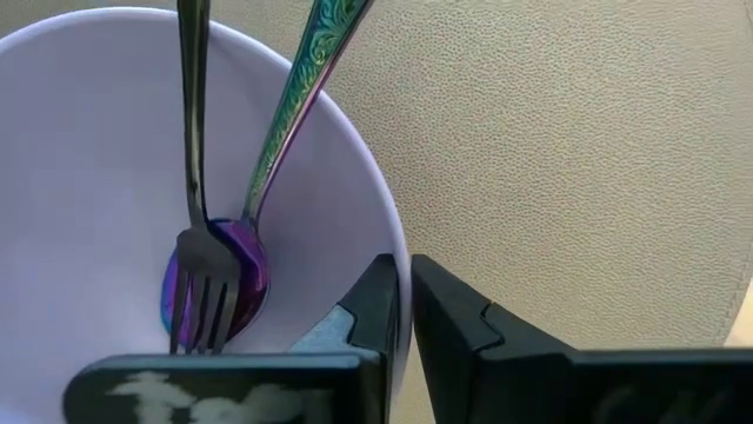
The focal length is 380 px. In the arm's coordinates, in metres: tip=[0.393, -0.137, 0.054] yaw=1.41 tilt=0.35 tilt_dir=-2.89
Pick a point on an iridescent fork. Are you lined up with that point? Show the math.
Iridescent fork: pixel (192, 140)
Where the gripper would land: (418, 245)
Offset right in the picture ~ -0.066 m
Offset up in the picture ~ 0.039 m
Picture right, in the arm's axes = (cos(yaw), sin(yaw)) = (cos(1.41), sin(1.41)) = (0.160, 0.987)
Picture up, in the arm's axes = (-sin(yaw), cos(yaw)) = (-0.987, 0.160)
Move = offset right * picture right + offset up * picture up = -0.066 * (0.160, 0.987) + 0.039 * (-0.987, 0.160) = (-0.049, -0.059) m
Target = tip + move = (0.393, -0.137) + (-0.049, -0.059) = (0.344, -0.196) m
Length of the move = sqrt((-0.049)**2 + (-0.059)**2) = 0.077 m
Lined up (within 0.02 m)? 0.077 >= 0.02, so no
